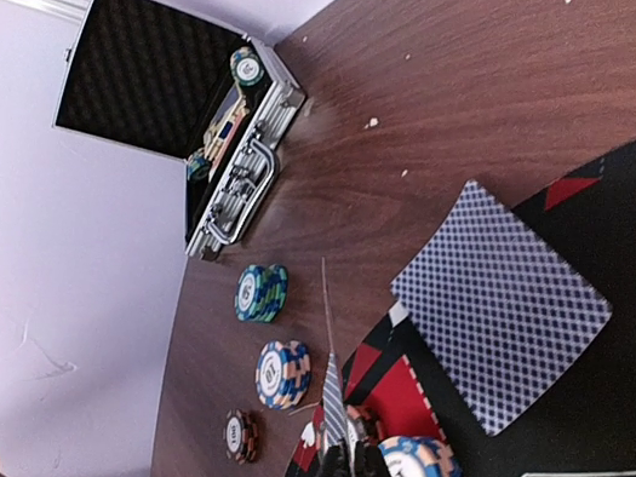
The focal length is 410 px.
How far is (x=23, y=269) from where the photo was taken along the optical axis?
1.565ft

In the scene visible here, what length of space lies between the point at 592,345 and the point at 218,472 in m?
0.315

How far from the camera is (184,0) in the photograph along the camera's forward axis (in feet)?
1.450

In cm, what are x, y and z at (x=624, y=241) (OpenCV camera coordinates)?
(9.6, 0.1, 10.4)

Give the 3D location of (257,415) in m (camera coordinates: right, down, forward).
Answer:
(-0.045, 0.127, 0.275)

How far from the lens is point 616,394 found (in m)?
0.094

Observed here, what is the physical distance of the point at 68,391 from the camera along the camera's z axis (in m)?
0.510

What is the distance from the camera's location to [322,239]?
262mm

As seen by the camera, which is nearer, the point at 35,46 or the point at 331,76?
the point at 331,76

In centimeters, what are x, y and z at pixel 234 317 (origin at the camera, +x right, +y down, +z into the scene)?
(-7.4, 6.9, 35.1)

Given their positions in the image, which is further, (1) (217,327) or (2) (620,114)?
(1) (217,327)

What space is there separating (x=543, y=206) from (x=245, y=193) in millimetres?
290

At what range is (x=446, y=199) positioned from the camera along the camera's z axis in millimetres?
182

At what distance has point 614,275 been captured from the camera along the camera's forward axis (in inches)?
4.13

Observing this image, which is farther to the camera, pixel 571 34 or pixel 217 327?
pixel 217 327

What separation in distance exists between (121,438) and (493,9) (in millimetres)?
693

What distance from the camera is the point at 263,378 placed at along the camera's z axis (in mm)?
246

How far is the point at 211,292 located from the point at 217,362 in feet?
0.275

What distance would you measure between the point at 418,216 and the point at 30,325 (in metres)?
0.563

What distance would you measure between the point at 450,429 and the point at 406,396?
2.8cm

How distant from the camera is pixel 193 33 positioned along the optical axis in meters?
0.455

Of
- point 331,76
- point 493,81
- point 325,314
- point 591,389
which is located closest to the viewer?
point 591,389

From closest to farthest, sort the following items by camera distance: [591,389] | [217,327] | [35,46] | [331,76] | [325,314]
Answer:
1. [591,389]
2. [325,314]
3. [331,76]
4. [217,327]
5. [35,46]
